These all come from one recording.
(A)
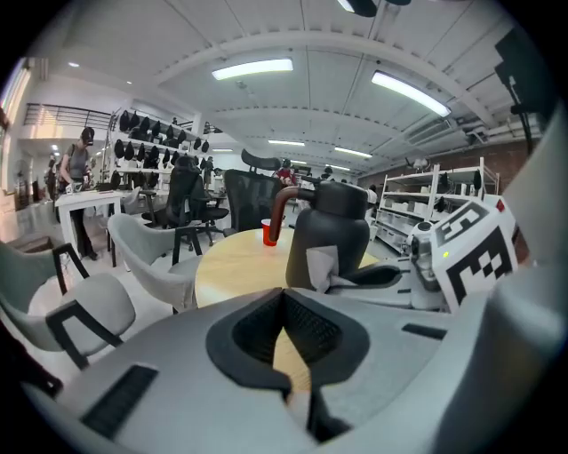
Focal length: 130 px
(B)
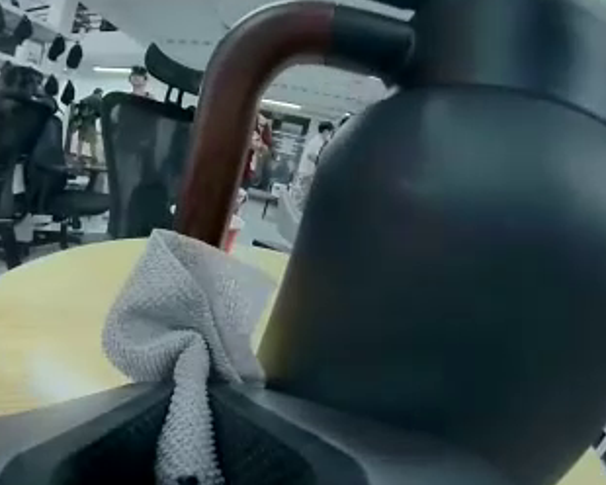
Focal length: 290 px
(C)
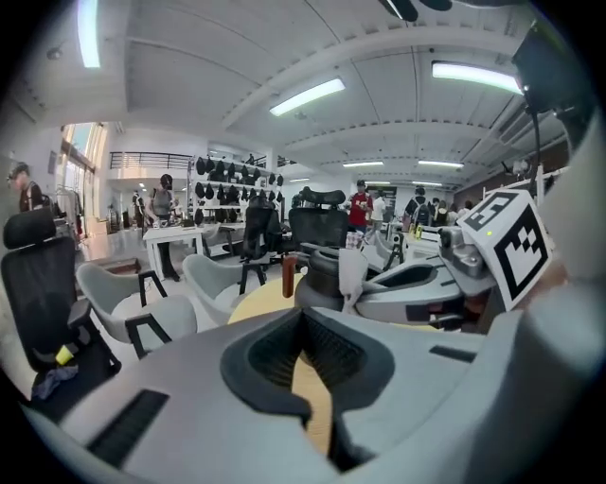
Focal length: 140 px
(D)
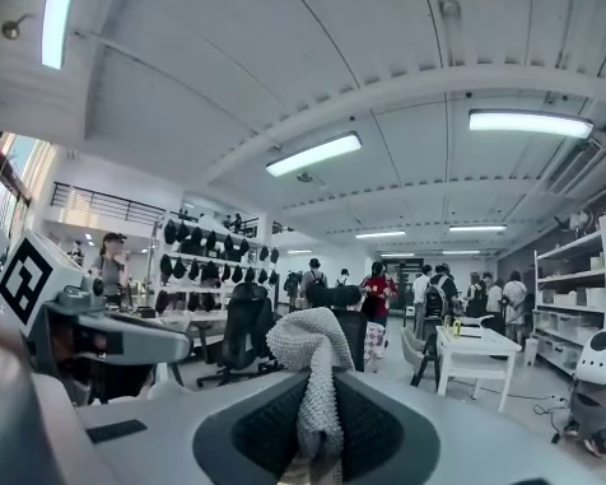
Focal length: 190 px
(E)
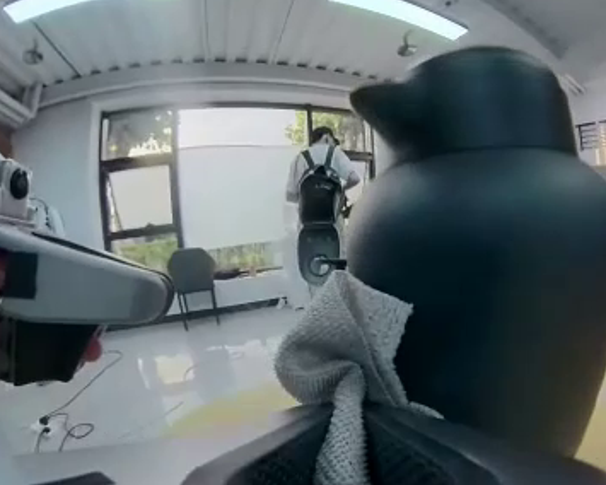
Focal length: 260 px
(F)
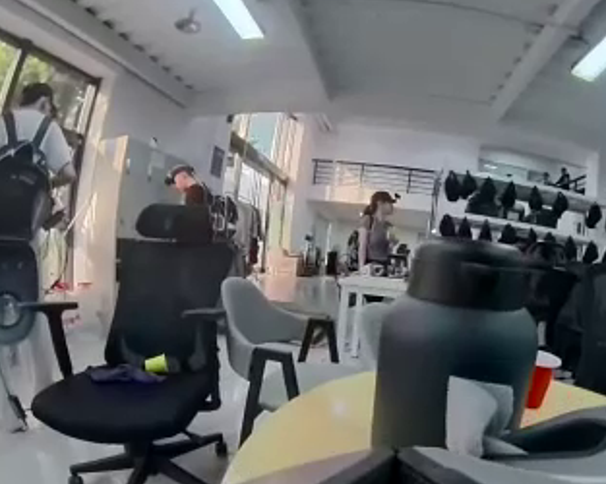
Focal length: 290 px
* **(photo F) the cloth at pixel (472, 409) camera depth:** 0.13 meters.
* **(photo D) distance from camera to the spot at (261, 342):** 1.89 meters.
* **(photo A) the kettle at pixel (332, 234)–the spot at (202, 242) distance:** 2.17 meters.
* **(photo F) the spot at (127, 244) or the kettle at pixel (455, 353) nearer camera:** The kettle at pixel (455, 353).
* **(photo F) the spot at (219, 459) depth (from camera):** 1.16 meters.
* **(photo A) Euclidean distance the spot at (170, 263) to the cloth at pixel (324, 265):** 1.88 meters.
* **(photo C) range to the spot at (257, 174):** 2.84 meters.
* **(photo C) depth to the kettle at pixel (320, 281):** 0.19 meters.
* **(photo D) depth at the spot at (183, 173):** 2.93 meters.
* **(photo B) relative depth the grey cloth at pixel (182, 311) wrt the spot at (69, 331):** -0.07 meters.
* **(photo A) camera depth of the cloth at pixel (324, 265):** 0.15 meters.
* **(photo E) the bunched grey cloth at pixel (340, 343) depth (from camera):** 0.10 meters.
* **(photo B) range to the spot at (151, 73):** 0.70 meters.
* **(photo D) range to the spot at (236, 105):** 1.86 meters.
